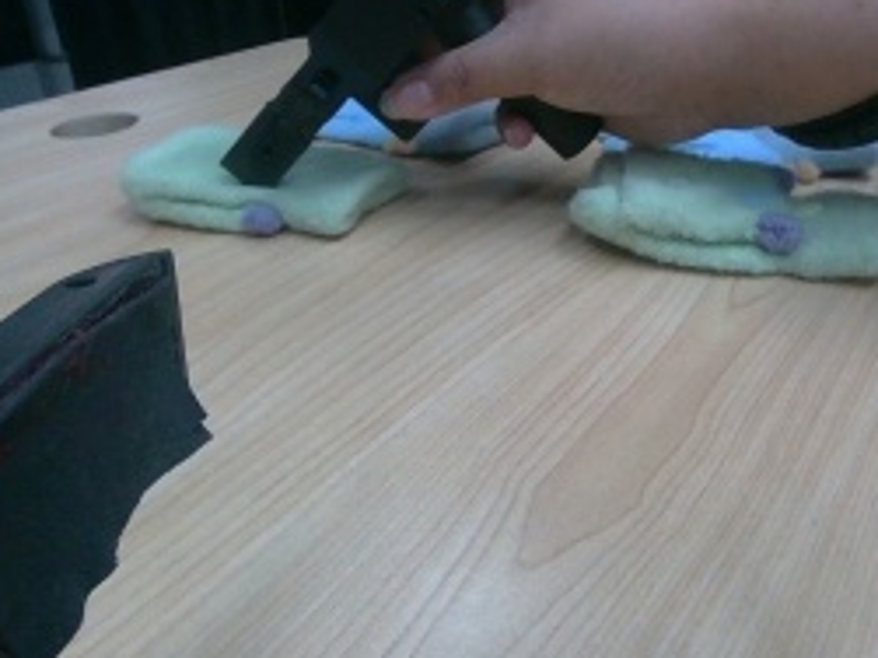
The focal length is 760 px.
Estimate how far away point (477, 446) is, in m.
0.198
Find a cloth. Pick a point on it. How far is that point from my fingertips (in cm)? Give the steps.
Where the fingertips would meet: pixel (544, 310), depth ≈ 11.4 cm
Cloth: pixel (176, 183), depth ≈ 31.5 cm
Forward = object depth − fingertip depth = 31.5 − 11.4 = 20.1 cm
Right of the fingertips ≈ -13.6 cm
Down from the fingertips ≈ -3.9 cm
Straight-line distance = √(forward² + right² + down²) = √(20.1² + (-13.6)² + (-3.9)²) = 24.6 cm
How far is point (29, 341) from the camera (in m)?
0.072
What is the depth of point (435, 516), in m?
0.177
